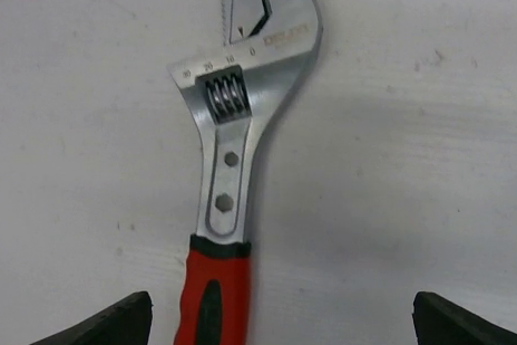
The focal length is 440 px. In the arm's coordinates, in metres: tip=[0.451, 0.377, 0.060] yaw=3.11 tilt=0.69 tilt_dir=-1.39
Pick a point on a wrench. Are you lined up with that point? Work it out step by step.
Wrench: at (236, 86)
Where the gripper would land if lowered straight down: (304, 263)
Offset right in the picture ≈ -0.027 m
Offset up in the picture ≈ 0.080 m
Picture right, in the arm's axes = (cos(yaw), sin(yaw)) = (cos(3.11), sin(3.11)) = (-1.000, 0.032)
Picture up, in the arm's axes = (-sin(yaw), cos(yaw)) = (-0.032, -1.000)
Move = offset right · picture right + offset up · picture up = -0.027 · (-1.000, 0.032) + 0.080 · (-0.032, -1.000) = (0.024, -0.081) m
Target = tip + move = (0.451, 0.377) + (0.024, -0.081) = (0.475, 0.296) m
Length of the move = √(0.024² + (-0.081)²) = 0.084 m
Lined up (within 0.02 m)? 0.084 ≥ 0.02, so no
